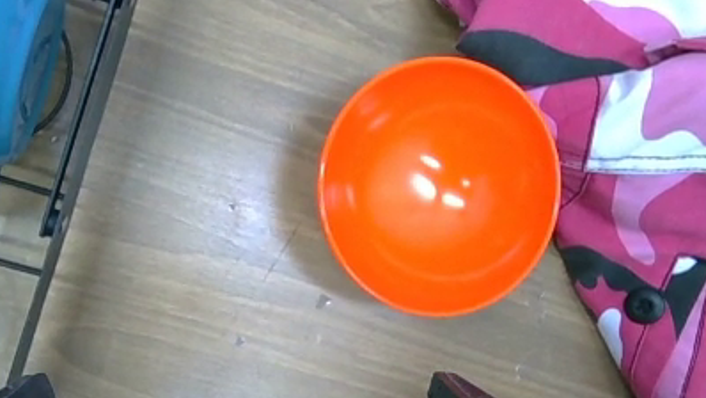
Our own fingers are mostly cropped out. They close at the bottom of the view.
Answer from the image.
1. What's the along-axis gap between the gripper tips and the pink camouflage garment @ (687, 47)?
(A) 309mm (B) 498mm (C) 192mm (D) 119mm
C
2. For the next grasp on the pink camouflage garment @ (687, 47), shift left or shift right?
(A) left (B) right
B
